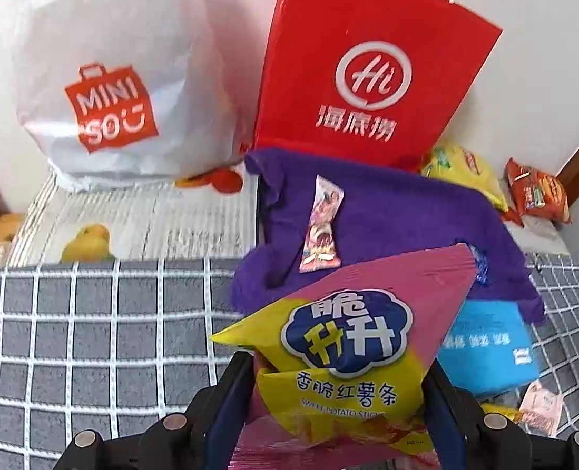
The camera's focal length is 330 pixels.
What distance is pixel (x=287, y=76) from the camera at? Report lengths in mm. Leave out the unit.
318
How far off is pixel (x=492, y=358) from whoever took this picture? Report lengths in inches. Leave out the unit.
8.4
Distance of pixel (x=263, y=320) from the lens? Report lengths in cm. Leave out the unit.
10.1
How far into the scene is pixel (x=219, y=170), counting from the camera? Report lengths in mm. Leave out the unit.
396
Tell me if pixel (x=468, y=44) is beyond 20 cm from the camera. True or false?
True
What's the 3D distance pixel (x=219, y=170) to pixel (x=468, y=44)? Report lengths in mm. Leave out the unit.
328
